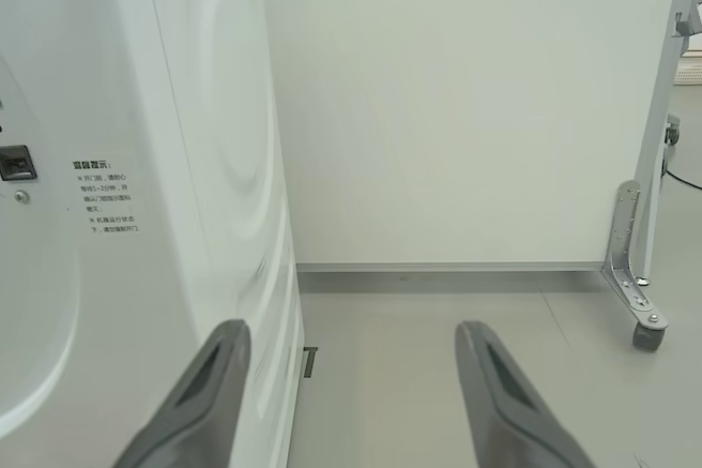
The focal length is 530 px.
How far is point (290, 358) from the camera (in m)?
0.727
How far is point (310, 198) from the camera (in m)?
0.924
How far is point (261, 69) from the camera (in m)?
0.579
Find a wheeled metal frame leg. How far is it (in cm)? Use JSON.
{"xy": [647, 335], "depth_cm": 81.8}
